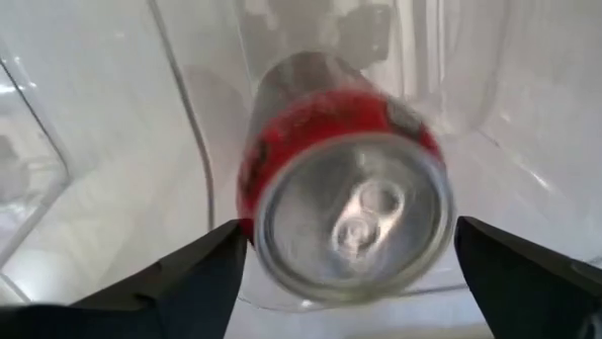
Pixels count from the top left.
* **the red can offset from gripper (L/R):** 0.5 cm to the left
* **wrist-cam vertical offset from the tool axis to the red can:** 1.8 cm up
